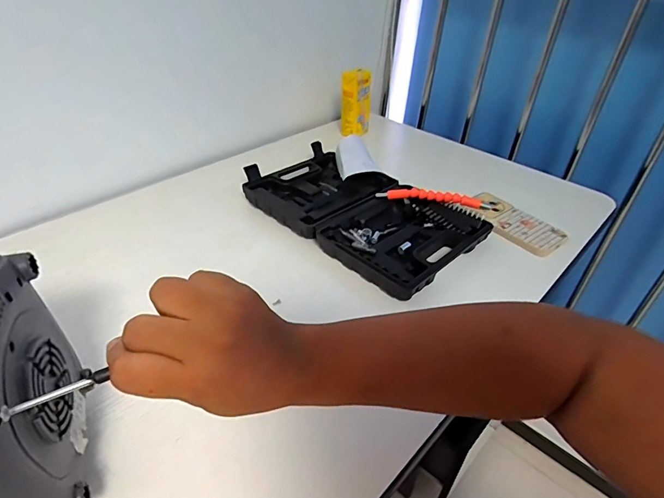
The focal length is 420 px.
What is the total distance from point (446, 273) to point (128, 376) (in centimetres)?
64.9

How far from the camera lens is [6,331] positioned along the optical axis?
250 mm

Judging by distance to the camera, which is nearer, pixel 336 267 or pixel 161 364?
pixel 161 364

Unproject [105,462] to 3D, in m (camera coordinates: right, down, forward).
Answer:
(-0.191, 0.181, 0.357)

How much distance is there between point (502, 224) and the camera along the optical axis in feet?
2.18

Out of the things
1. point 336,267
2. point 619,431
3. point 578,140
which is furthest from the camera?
point 578,140

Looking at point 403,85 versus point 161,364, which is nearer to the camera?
point 161,364

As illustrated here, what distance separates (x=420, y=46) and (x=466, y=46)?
21.6 centimetres

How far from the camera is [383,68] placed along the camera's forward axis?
1.10m

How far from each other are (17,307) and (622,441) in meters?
0.38

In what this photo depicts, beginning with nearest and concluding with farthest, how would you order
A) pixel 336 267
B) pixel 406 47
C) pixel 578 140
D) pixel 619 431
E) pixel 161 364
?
pixel 161 364 → pixel 619 431 → pixel 336 267 → pixel 578 140 → pixel 406 47

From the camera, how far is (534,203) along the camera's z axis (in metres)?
0.93

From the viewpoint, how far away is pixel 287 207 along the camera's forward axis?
0.65 meters

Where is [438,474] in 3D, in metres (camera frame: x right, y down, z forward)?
(0.243, 0.517, 0.969)

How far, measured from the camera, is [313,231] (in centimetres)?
60.0

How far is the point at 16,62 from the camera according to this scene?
3.434 feet

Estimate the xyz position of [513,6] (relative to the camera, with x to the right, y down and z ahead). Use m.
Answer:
(0.375, -0.502, 0.874)

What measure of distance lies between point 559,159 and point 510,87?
0.786 feet

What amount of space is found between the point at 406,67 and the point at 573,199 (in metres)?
0.60

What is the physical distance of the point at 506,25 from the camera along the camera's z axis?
0.89 m

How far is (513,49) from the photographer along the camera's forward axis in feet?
2.93

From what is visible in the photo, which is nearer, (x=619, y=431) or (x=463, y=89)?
(x=619, y=431)

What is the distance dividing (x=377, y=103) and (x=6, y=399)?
43.15 inches
